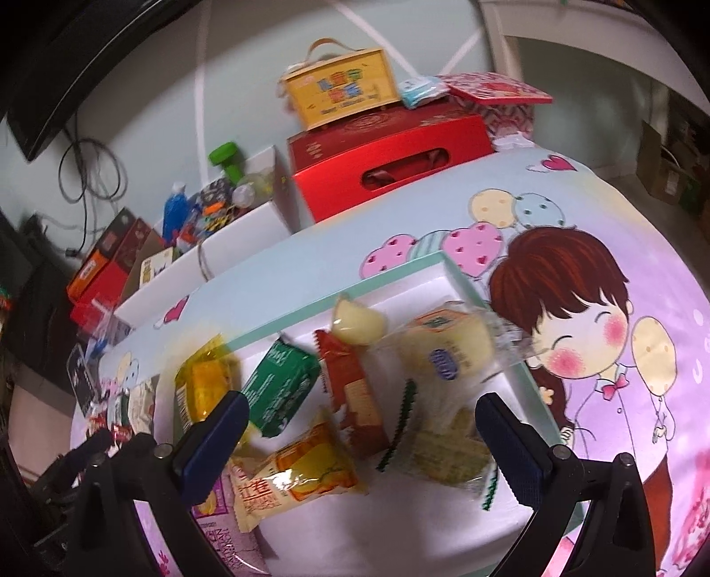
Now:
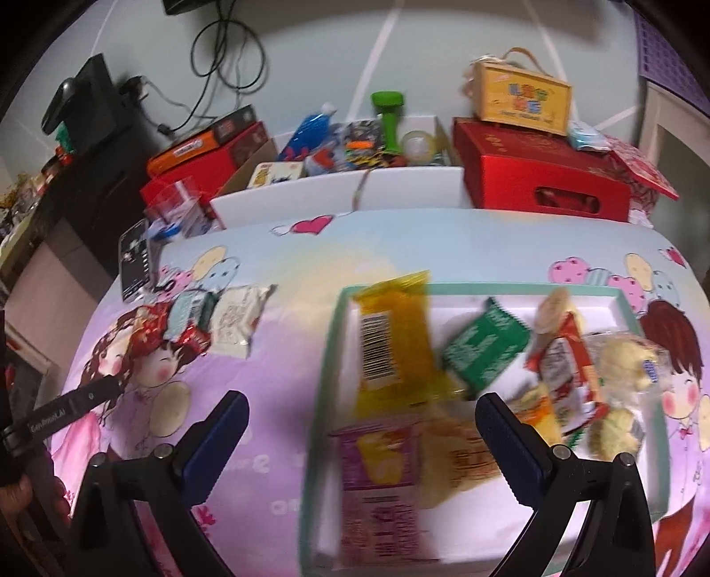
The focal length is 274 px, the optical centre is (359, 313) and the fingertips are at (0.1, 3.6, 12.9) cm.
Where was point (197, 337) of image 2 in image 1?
[122, 432]
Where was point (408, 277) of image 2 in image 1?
[206, 346]
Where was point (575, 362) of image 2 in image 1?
[330, 385]
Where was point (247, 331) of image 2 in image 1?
[147, 418]
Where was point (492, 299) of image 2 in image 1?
[281, 335]
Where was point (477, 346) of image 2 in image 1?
[258, 389]
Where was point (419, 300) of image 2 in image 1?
[224, 361]
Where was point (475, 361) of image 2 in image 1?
[255, 405]
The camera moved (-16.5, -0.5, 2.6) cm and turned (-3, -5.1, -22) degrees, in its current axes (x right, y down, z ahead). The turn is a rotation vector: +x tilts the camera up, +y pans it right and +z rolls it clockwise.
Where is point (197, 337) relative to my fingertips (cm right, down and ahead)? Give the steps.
In image 1: (122, 432)
Lens distortion: too large to triangulate
Depth by eye ≈ 24.0 cm
Right of the camera ≈ -16.4 cm
Down from the camera ≈ 2.5 cm
Offset = (right, down, depth) - fingertips = (-16.4, 2.5, 24.0) - (0.1, 3.6, 12.9) = (-16.5, -1.1, 11.1) cm
Between the fingers? no
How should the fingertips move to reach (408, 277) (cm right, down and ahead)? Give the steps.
In image 1: (206, 346)
Lens distortion: too large to triangulate
Depth by eye ≈ 21.3 cm
Right of the camera = (x - centre x) · depth / focal length = (408 - 359) · 21.3 / 274 = 3.8 cm
Down from the camera = (y - centre y) · depth / focal length = (277 - 313) · 21.3 / 274 = -2.8 cm
Offset = (right, down, depth) - fingertips = (3.8, -2.8, 21.3) - (0.1, 3.6, 12.9) = (3.7, -6.4, 8.4) cm
Between the fingers? no
